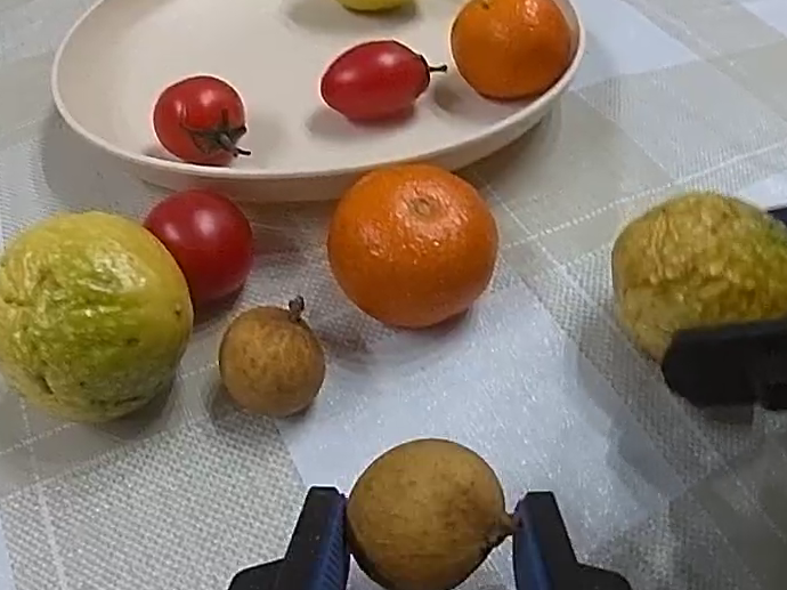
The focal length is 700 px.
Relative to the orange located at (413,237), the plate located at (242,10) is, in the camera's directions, 9.2 centimeters left, 13.8 centimeters up and 14.0 centimeters forward.
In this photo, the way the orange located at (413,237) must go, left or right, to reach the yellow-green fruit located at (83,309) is left.
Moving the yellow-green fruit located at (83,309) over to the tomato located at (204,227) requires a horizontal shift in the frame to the right.
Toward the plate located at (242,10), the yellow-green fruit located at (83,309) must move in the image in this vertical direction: up.
